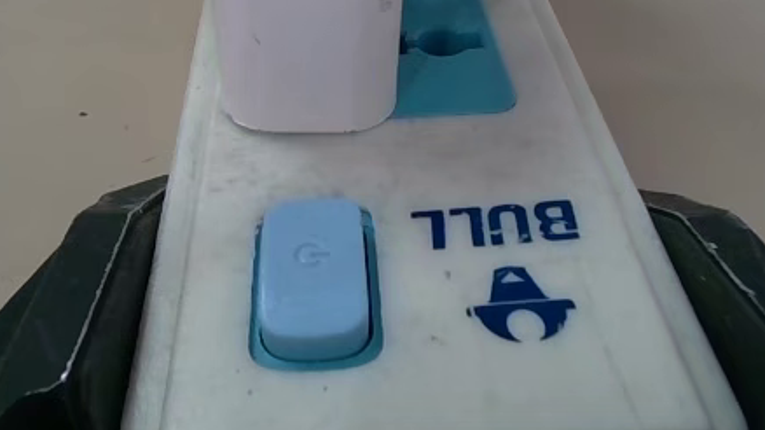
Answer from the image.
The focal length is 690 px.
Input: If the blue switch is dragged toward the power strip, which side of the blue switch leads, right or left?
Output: right
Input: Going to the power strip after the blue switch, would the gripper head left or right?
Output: right
